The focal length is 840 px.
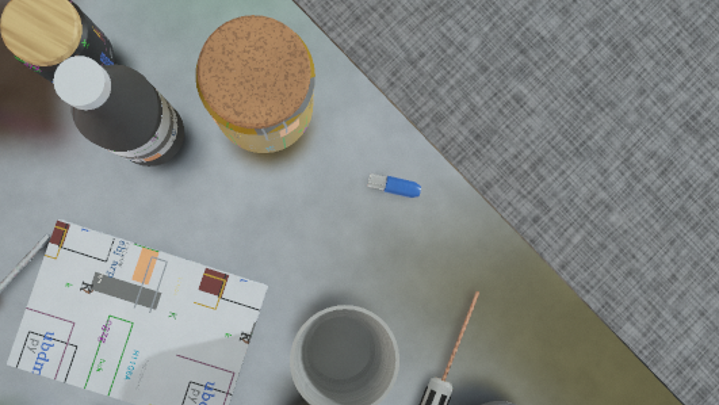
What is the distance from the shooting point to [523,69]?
1587 mm

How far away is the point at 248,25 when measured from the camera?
594 mm

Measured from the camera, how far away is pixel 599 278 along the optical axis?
62.08 inches

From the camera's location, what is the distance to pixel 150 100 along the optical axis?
589 mm

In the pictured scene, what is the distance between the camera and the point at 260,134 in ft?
2.00

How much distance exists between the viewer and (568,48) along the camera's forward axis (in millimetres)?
1595

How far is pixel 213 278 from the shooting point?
0.72 metres

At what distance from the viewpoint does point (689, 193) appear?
159.7 cm

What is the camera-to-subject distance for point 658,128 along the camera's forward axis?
62.95 inches
